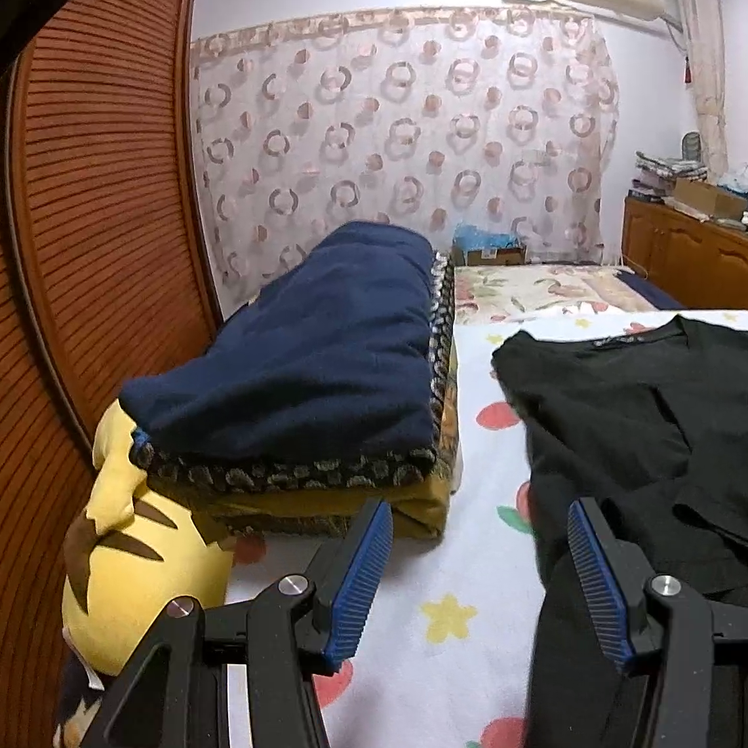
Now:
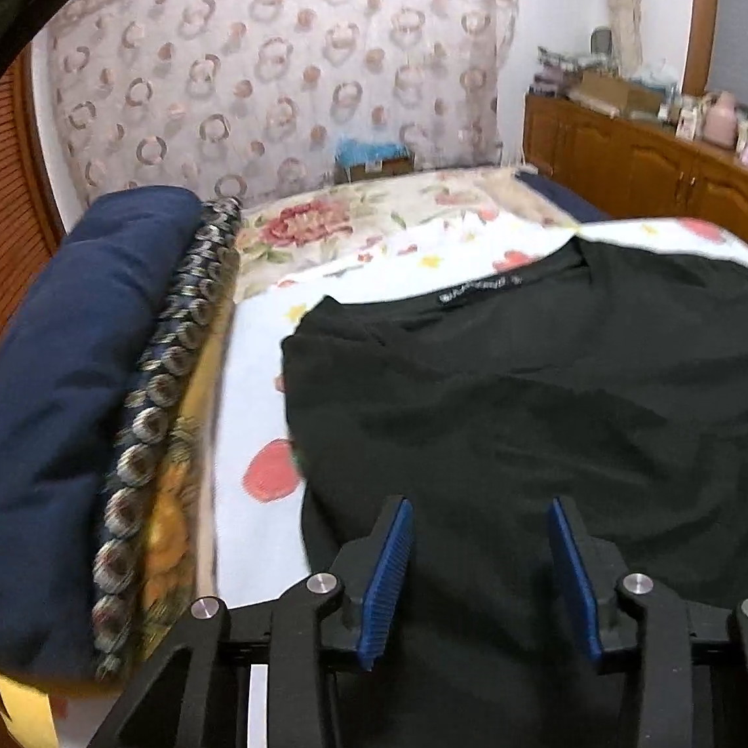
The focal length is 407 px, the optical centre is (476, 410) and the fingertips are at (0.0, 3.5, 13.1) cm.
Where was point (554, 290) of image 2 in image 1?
[664, 348]
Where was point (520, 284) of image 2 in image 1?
[643, 342]
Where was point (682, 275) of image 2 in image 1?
out of view
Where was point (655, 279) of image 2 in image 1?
[732, 347]
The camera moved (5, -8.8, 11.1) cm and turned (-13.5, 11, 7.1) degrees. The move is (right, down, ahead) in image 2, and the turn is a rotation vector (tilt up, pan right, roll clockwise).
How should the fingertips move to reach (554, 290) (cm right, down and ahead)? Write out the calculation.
Same point in image 1: (664, 348)
Lens distortion: too large to triangulate
Estimated depth ≈ 25.5 cm
Right of the camera ≈ 5.1 cm
Down from the camera ≈ -7.9 cm
Offset = (right, down, depth) - fingertips = (5.1, -7.9, 25.5) - (0.0, 3.5, 13.1) = (5.1, -11.4, 12.4) cm
Between the fingers? no
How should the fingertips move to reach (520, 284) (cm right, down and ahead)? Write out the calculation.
Same point in image 1: (643, 342)
Lens distortion: too large to triangulate
Estimated depth ≈ 25.8 cm
Right of the camera ≈ 2.8 cm
Down from the camera ≈ -8.2 cm
Offset = (right, down, depth) - fingertips = (2.8, -8.2, 25.8) - (0.0, 3.5, 13.1) = (2.8, -11.7, 12.7) cm
Between the fingers? no
